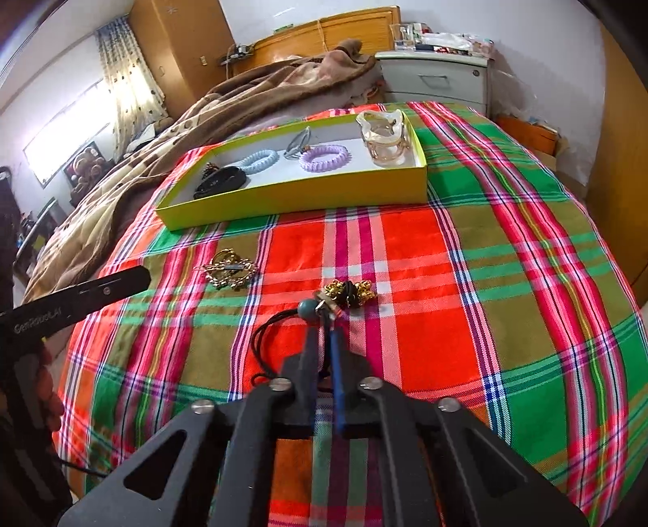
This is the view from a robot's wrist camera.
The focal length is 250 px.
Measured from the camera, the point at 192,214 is 0.224 meters away.
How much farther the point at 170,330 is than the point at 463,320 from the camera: 0.042 meters.
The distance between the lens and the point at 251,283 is 0.170 meters.
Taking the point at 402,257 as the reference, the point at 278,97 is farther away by 0.421 meters.
